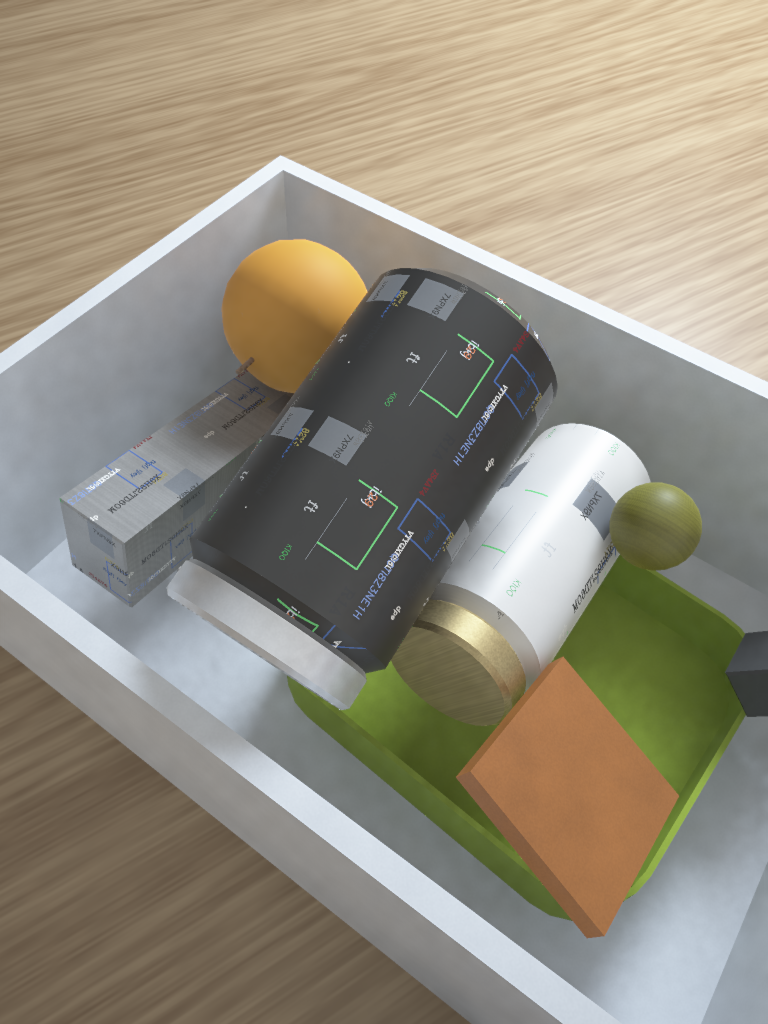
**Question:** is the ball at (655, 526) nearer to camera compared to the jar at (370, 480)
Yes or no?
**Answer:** No

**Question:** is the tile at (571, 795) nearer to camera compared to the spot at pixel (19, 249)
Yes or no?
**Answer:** Yes

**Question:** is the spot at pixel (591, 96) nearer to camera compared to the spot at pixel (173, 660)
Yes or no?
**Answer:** No

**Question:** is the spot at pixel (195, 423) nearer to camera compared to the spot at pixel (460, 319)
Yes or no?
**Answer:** No

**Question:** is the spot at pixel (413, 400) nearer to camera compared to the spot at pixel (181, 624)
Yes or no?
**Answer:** Yes

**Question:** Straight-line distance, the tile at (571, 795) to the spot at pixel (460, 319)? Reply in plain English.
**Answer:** I'd say 6.5 inches.

